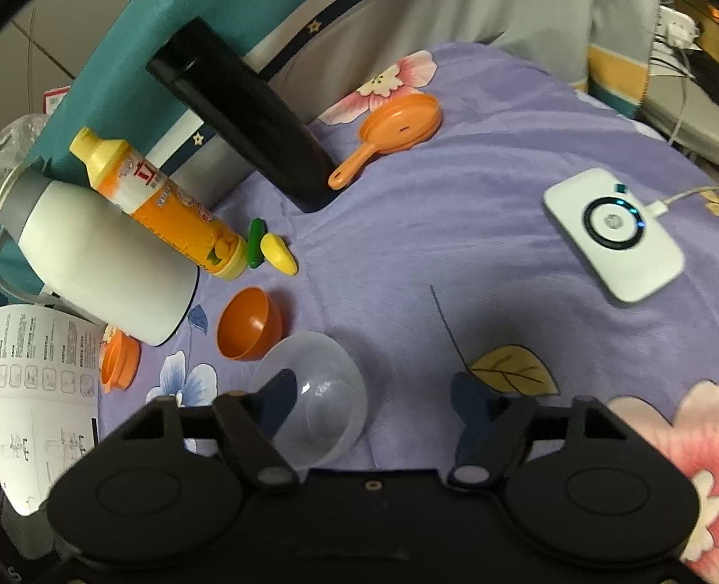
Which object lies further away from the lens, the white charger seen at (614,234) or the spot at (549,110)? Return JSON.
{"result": "spot at (549,110)"}
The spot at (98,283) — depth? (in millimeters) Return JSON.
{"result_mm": 298}
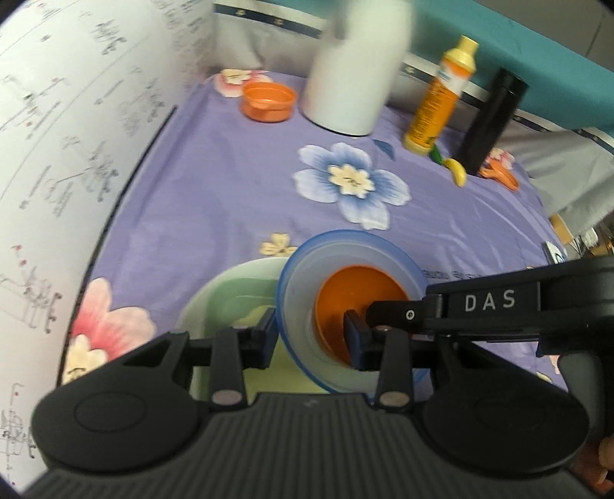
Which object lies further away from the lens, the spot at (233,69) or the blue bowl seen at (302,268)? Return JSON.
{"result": "spot at (233,69)"}
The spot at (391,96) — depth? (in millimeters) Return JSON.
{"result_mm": 525}
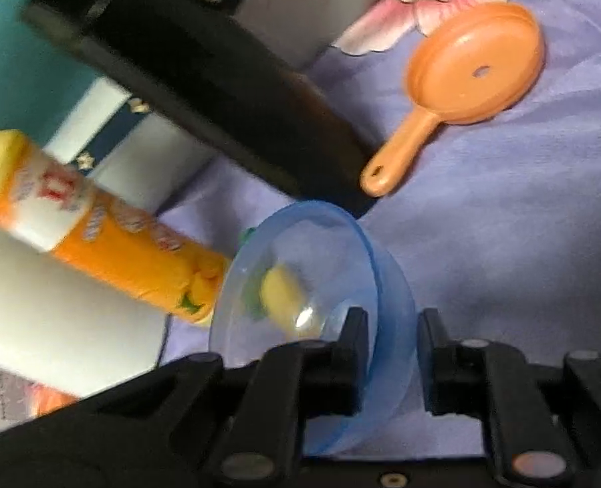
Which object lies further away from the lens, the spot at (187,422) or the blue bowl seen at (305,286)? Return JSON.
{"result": "blue bowl seen at (305,286)"}
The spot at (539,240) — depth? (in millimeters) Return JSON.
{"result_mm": 212}
